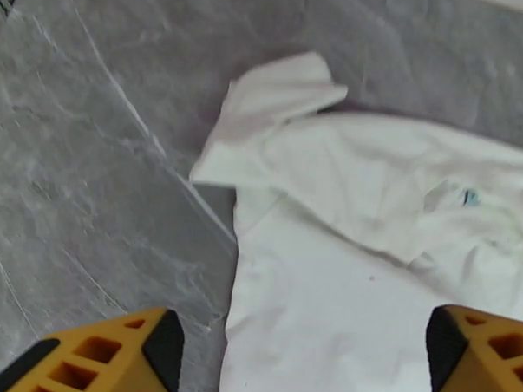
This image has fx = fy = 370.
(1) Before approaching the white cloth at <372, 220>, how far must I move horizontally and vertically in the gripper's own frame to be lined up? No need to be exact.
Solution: You'd move 5 centimetres right and 11 centimetres down.
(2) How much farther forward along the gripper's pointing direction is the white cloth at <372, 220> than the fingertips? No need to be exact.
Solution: Something like 18 centimetres.
